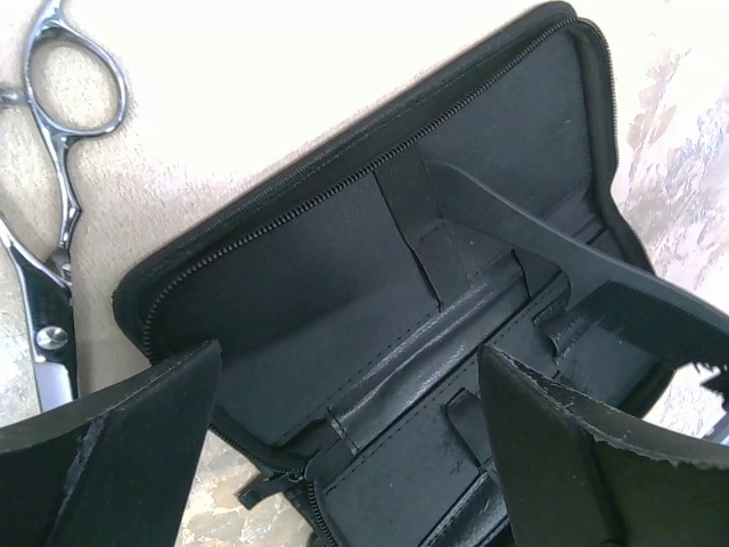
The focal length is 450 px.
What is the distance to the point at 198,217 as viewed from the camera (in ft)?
0.462

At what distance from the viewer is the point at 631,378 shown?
260mm

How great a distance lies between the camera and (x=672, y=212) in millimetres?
298

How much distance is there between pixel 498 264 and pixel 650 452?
15.2cm

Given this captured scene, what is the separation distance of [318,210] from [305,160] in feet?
0.058

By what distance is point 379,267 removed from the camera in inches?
6.98

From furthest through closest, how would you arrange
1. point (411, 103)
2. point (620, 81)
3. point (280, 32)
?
point (620, 81) > point (411, 103) > point (280, 32)

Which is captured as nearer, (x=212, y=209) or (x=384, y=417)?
(x=212, y=209)

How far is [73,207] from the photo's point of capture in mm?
122

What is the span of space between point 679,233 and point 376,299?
255mm

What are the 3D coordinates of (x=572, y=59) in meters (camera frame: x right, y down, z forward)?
(0.091, -0.099, 0.200)

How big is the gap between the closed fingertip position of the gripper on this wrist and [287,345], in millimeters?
30

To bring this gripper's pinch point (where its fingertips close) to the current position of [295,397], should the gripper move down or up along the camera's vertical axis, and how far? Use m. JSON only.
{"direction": "down", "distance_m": 0.023}

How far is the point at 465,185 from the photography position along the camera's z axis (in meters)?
0.182

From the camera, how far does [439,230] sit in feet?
0.611

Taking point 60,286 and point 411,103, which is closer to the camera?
point 60,286

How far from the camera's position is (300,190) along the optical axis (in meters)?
0.150

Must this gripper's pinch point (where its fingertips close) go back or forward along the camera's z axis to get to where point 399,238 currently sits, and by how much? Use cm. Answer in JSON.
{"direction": "forward", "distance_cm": 3.0}

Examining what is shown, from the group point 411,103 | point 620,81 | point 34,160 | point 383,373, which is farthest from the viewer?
point 620,81

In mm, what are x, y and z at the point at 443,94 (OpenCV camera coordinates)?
(28, -70, 170)

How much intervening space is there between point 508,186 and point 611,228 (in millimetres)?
89

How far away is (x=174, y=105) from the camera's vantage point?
12.8 centimetres

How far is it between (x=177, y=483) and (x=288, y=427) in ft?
0.215

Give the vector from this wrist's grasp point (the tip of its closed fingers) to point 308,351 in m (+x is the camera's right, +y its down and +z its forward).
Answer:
(-0.016, 0.004, 0.023)

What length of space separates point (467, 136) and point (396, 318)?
0.266 feet

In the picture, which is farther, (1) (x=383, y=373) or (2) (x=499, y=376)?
(1) (x=383, y=373)

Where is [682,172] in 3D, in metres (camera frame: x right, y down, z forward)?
(0.205, -0.069, 0.290)
